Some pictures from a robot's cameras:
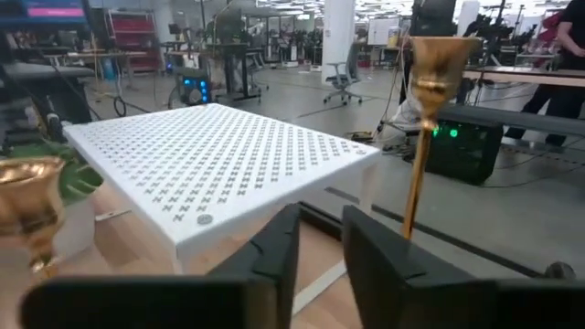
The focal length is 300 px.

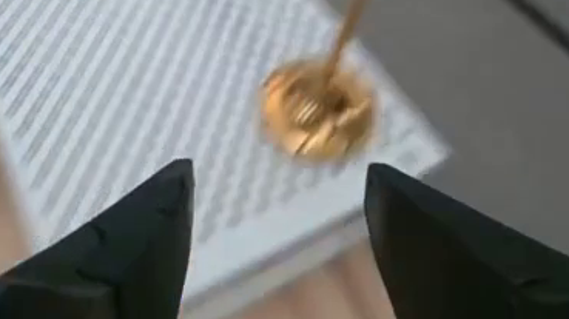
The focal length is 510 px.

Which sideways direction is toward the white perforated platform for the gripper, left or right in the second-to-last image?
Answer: left
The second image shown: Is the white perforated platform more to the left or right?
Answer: left
